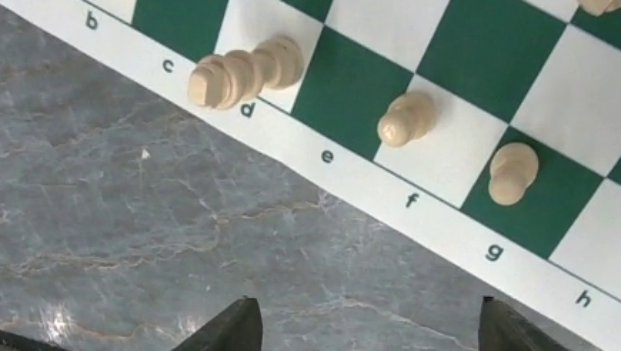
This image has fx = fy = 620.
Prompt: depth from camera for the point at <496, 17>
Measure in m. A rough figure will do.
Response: 0.20 meters

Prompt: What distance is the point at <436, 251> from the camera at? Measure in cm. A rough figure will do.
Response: 23 centimeters

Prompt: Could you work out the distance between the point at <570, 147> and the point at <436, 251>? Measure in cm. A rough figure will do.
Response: 6 centimeters

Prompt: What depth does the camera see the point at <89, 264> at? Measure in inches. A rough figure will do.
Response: 12 inches

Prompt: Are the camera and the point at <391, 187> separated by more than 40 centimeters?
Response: no

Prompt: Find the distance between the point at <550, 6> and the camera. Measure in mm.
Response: 191 millimeters

